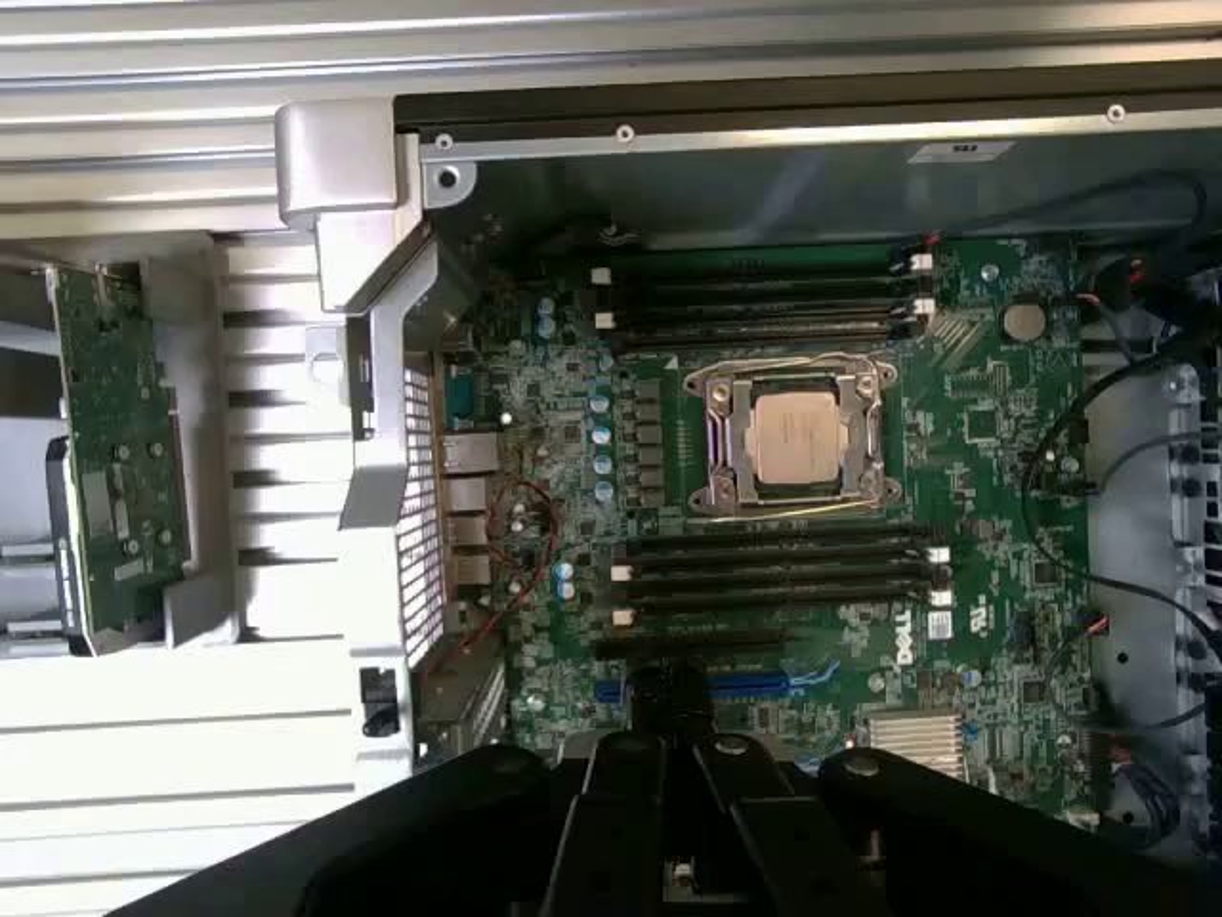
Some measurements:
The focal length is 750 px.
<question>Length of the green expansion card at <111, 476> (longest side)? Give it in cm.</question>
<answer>15.8 centimetres</answer>
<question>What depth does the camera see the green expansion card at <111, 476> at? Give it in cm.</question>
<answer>31.1 centimetres</answer>
